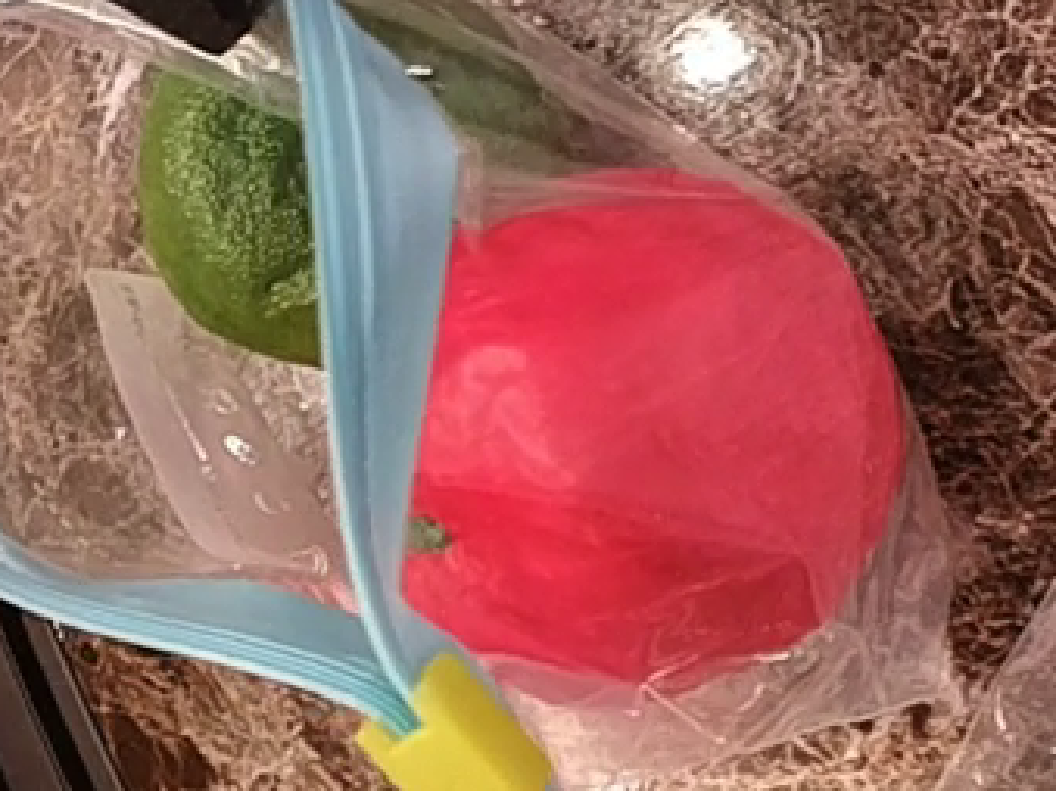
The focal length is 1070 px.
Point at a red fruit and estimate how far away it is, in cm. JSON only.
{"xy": [665, 437], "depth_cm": 11.5}
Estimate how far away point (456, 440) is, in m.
0.114
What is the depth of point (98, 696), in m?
0.227
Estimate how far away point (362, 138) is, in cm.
9.8
